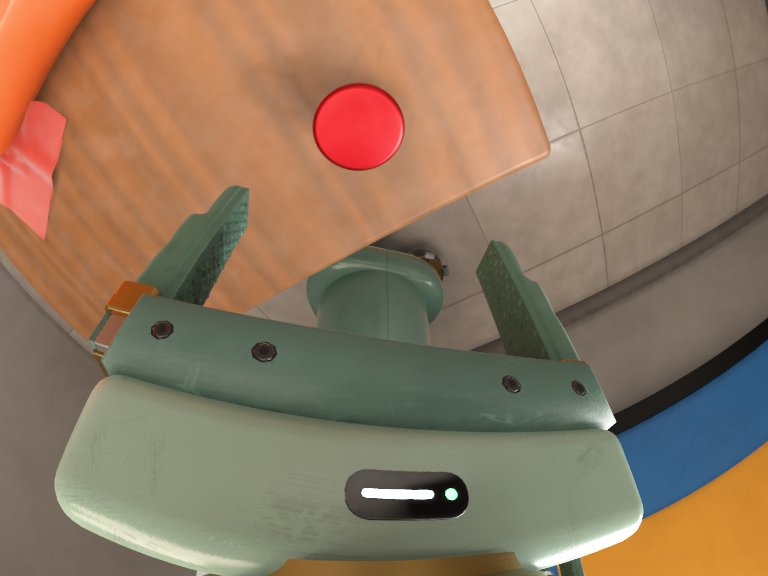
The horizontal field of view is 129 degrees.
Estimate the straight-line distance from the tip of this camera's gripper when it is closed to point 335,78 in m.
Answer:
0.199

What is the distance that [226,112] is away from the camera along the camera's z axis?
0.273 metres

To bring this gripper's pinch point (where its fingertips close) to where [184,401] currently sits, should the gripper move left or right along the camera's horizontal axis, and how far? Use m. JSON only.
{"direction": "left", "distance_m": 0.026}

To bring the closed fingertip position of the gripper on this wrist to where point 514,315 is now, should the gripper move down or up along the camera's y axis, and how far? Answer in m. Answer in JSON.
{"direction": "down", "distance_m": 0.036}

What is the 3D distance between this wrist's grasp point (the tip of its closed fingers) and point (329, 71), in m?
0.202

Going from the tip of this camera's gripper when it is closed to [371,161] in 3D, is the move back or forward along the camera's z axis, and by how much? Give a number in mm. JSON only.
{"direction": "forward", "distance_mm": 101}

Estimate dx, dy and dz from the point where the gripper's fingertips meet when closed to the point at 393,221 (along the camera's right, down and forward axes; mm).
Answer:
(16, -45, 207)

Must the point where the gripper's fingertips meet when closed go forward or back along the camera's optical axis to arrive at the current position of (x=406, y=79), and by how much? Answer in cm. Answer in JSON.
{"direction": "forward", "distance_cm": 11.5}

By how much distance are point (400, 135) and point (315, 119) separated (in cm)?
6.5

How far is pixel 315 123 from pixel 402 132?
0.065 meters

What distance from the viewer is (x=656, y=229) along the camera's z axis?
1.242 meters

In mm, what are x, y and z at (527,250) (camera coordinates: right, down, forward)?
(589, -154, 1313)

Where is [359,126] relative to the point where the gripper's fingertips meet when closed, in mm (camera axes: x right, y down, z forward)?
(-12, -94, 83)

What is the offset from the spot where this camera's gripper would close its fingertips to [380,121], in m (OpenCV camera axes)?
(0.003, -0.097, 0.081)

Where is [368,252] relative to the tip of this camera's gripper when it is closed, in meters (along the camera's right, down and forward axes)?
(-0.042, -0.085, 0.909)

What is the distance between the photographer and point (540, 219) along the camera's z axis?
1.223 metres

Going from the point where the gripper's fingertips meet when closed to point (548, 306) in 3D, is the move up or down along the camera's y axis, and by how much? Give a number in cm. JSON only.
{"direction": "down", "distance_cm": 3.3}

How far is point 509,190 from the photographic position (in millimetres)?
1148

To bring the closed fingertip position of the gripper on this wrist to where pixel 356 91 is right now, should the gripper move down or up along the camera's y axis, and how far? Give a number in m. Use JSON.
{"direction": "up", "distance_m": 0.115}

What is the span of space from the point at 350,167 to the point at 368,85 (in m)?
0.066
